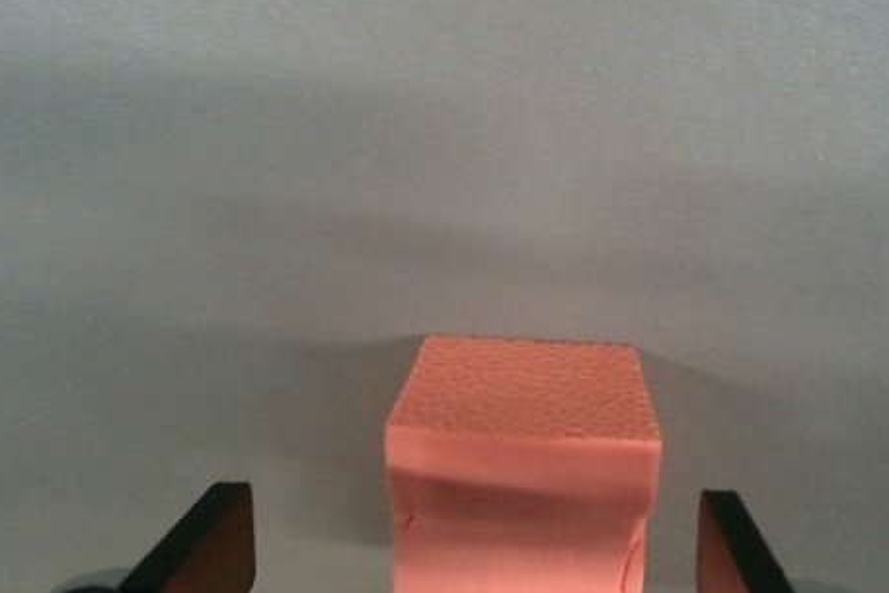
### What's the move from fingertips to the orange block near (519, 519), per gripper axis, in centimetres? If it isn't there, say "n/a".
right by 0.9, up by 0.4 and back by 0.2

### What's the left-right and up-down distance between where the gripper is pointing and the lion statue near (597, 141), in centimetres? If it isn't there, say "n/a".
n/a

